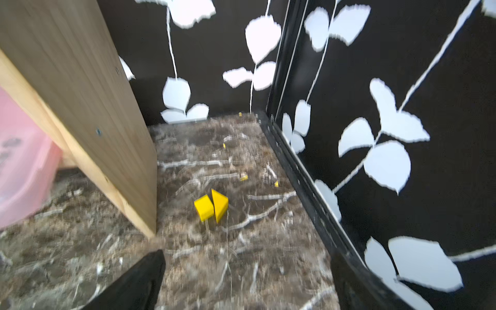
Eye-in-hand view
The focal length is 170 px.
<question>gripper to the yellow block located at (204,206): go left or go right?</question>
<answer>I'd say left.</answer>
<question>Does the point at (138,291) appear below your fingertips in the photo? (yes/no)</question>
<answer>Yes.</answer>
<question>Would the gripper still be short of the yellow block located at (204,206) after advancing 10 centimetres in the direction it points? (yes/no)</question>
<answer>yes</answer>
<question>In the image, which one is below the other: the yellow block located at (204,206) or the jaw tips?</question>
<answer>The jaw tips appear below the yellow block located at (204,206) in the image.</answer>
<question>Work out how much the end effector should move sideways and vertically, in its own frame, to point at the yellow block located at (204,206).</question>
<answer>Go 8.1 centimetres left and 13.6 centimetres down.</answer>
